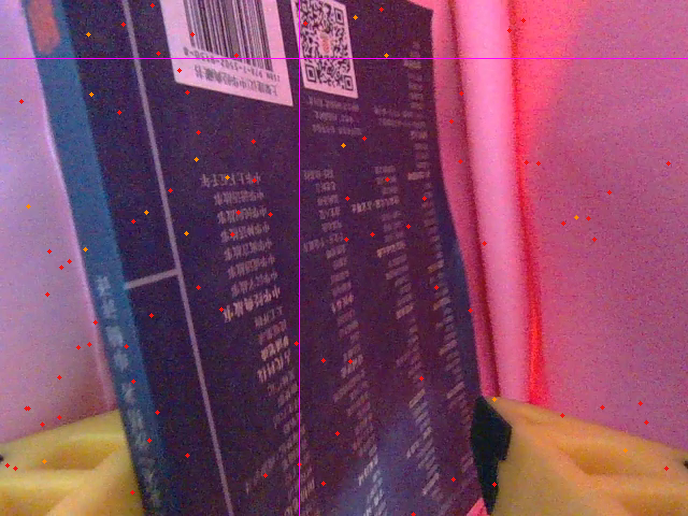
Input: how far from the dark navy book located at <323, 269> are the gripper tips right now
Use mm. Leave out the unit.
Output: 33
